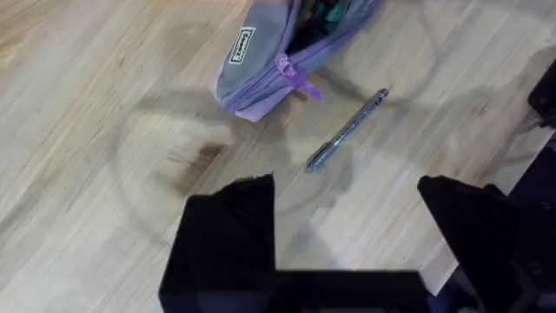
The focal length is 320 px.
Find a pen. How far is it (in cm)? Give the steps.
Pixel: (348, 130)
Opposite edges: (306, 171), (387, 89)
Span in pixels = √((387 - 306)² + (171 - 89)²) = 115 px
True span ≈ 14.6 cm
Distance from the camera = focal length × true span / span in pixels = 320 × 14.6 / 115 = 40.6 cm
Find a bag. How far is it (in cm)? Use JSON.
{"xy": [278, 53], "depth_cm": 28.7}
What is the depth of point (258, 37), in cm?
30.5
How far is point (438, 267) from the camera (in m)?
0.44
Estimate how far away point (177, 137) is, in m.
0.37
